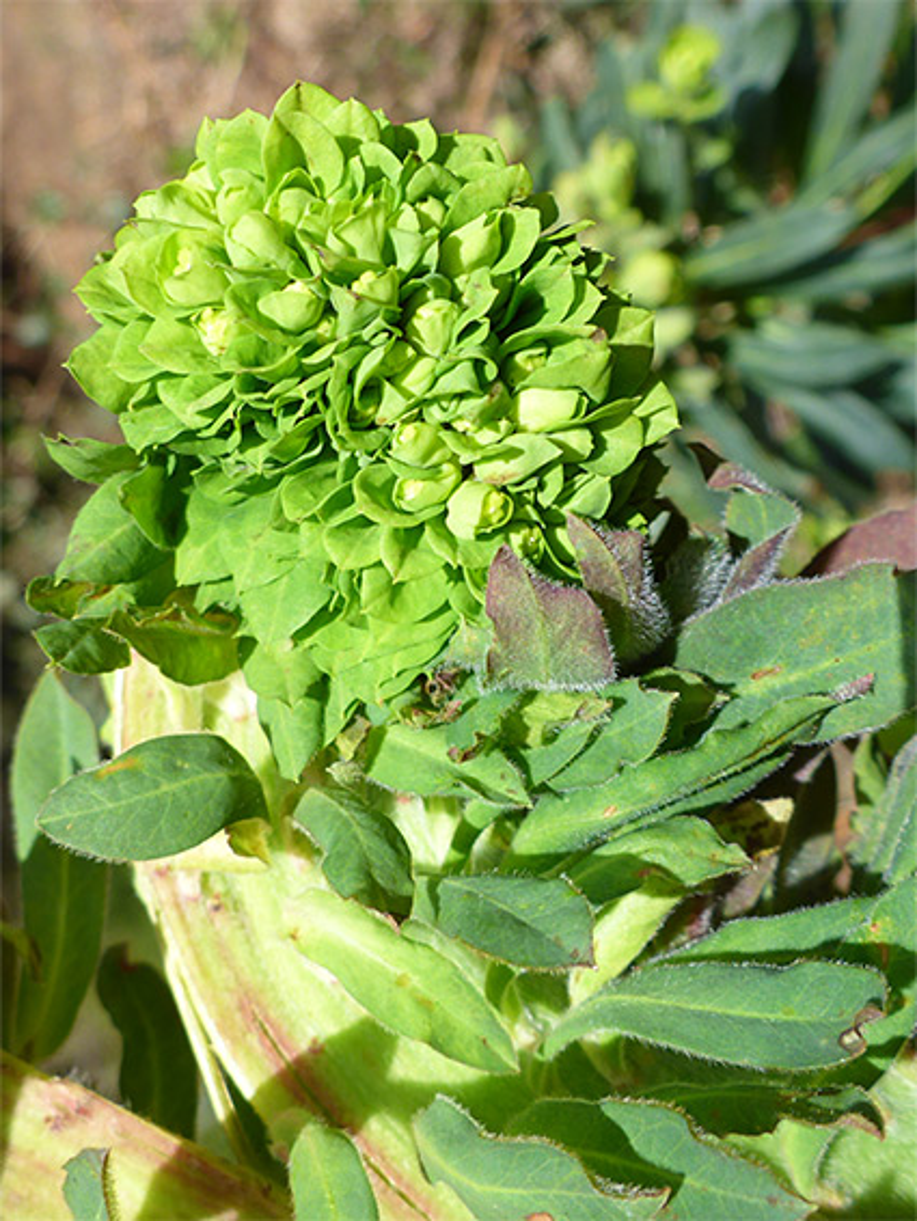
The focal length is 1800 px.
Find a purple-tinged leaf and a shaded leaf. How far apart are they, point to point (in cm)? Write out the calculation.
Purple-tinged leaf: pixel (620, 587), depth ≈ 25.9 cm
Shaded leaf: pixel (154, 799), depth ≈ 26.1 cm
Offset in the image plane ≈ 7.4 cm
Depth offset = 26.1 - 25.9 = 0.2 cm
Straight-line distance = √(offset in the image plane² + depth offset²) = √(7.4² + 0.2²) = 7.4 cm
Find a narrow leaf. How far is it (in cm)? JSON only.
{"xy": [734, 1010], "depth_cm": 25.2}
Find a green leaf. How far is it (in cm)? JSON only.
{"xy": [52, 872], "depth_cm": 31.7}
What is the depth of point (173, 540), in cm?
27.3
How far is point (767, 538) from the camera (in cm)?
28.3
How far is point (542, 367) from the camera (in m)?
0.26
